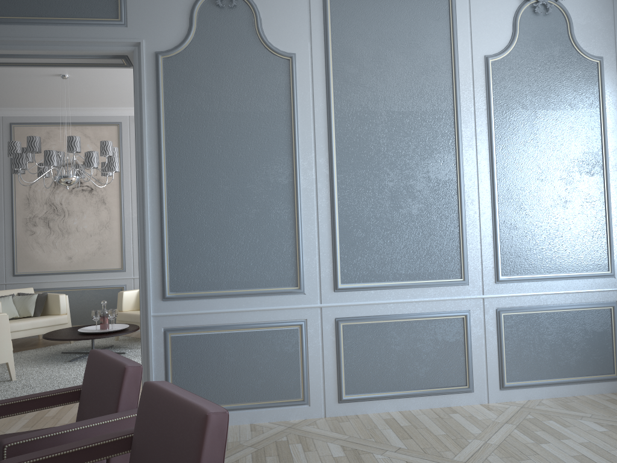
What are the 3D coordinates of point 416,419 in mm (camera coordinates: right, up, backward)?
(624, -1137, -3084)

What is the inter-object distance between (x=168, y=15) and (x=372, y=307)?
2102 mm

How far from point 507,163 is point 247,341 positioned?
1959mm

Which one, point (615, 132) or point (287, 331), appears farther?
point (615, 132)

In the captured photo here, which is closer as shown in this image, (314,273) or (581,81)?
(314,273)

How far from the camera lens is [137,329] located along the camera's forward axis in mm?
5266

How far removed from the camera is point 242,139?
10.4ft

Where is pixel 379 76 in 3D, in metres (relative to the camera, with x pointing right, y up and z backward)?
(0.44, 0.89, -3.29)

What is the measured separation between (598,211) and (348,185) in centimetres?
166

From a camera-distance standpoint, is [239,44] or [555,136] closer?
[239,44]

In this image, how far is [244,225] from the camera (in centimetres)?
315

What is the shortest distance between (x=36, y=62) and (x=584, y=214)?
140 inches

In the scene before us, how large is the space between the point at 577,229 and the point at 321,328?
5.81 feet

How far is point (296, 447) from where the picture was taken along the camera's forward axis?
274cm

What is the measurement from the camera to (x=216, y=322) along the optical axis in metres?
3.10

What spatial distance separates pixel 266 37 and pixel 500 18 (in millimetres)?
1510

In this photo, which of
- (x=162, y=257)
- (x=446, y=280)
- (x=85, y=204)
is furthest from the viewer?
(x=85, y=204)

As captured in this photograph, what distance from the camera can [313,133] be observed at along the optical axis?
10.6 ft

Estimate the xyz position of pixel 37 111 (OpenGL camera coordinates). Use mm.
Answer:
(-3275, 1331, -6446)

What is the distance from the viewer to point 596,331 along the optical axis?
343 centimetres

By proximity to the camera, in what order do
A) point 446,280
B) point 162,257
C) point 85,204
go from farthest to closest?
point 85,204 → point 446,280 → point 162,257

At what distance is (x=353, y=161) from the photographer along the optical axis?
10.7 ft

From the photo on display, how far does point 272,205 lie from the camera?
10.4ft
